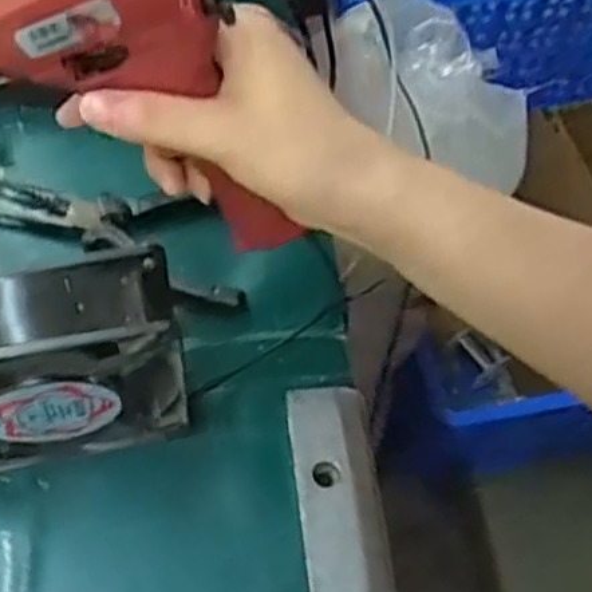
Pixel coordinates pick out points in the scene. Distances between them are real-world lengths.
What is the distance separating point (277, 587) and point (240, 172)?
0.612 ft

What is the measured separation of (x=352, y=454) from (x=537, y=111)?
817mm

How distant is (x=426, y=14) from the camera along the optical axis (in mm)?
979

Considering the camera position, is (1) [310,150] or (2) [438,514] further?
(2) [438,514]

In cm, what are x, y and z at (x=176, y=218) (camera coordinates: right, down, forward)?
(-6.7, -4.2, 49.5)

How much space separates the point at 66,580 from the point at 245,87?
23.6 centimetres

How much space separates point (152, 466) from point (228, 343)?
7.7 centimetres

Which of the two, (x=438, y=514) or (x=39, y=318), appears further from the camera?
(x=438, y=514)

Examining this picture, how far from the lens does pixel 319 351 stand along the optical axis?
0.470 metres

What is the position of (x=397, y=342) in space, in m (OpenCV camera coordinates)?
(0.105, 0.051, 0.959)

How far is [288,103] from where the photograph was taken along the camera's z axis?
0.343 metres

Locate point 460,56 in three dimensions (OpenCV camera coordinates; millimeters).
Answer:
(163, -239, 951)

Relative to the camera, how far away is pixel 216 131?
0.340 m

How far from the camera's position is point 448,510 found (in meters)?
1.044

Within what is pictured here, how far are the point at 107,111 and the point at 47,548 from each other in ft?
0.675

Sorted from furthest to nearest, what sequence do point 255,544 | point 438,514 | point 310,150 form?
point 438,514 → point 255,544 → point 310,150

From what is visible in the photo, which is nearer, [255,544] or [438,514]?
[255,544]

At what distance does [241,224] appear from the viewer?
0.406 meters

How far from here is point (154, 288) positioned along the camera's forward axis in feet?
1.203

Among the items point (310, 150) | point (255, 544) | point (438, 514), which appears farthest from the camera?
point (438, 514)

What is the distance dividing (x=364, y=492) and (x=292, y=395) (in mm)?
58

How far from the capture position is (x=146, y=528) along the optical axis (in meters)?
0.413

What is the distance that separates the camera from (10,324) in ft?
1.175
